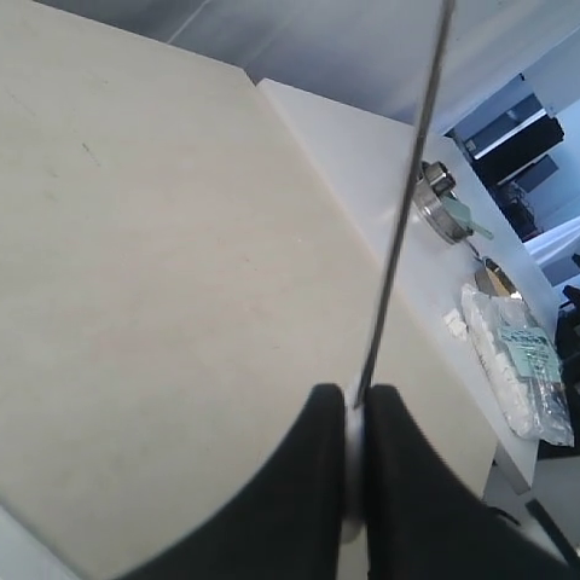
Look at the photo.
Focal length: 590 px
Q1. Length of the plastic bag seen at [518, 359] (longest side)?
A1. 27.4 centimetres

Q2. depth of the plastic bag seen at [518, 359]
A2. 101.1 centimetres

